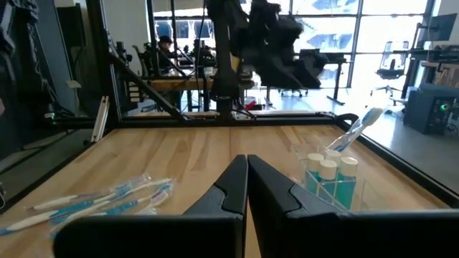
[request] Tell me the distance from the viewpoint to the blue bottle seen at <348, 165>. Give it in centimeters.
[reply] Looks like 32.1 centimeters.
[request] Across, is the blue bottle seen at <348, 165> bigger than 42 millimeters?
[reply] no
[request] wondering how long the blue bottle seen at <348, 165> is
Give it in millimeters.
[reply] Approximately 70 millimeters.
